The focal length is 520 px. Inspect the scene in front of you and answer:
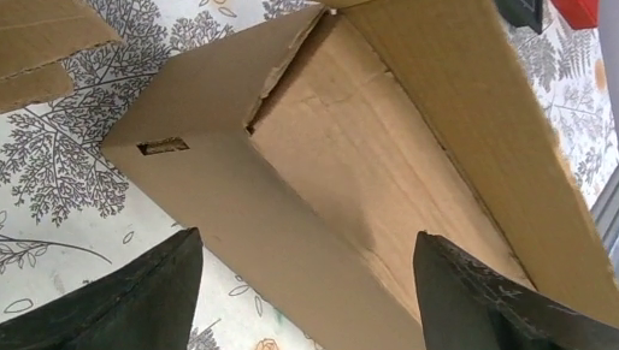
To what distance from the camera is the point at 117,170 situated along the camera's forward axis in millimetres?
199

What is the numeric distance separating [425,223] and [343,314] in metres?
0.058

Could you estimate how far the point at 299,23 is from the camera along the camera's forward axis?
0.490 ft

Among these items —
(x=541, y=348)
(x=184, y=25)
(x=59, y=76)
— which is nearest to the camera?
(x=541, y=348)

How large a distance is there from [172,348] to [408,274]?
0.270 feet

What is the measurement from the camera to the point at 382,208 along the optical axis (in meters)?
0.161

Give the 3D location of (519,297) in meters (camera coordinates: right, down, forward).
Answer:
(0.038, 0.022, 0.093)

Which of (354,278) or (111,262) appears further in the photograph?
(111,262)

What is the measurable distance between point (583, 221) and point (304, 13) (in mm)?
109

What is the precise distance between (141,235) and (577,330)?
0.547ft

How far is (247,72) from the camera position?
0.149 m

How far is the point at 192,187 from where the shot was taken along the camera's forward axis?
17.7cm

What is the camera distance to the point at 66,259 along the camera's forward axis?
185 millimetres

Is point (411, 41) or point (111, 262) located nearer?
point (411, 41)

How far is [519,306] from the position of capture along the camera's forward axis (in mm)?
89

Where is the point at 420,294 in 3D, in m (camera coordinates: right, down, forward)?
(0.031, 0.033, 0.142)

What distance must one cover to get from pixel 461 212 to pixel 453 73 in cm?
5.9

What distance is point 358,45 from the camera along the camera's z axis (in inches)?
5.98

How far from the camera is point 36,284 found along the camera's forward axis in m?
0.177

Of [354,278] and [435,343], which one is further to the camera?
[354,278]

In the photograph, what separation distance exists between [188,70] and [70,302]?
0.374 feet

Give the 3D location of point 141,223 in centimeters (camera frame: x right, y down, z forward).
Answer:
(-6.6, 1.9, 20.5)

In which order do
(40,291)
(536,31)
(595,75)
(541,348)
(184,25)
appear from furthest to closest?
1. (595,75)
2. (536,31)
3. (184,25)
4. (40,291)
5. (541,348)
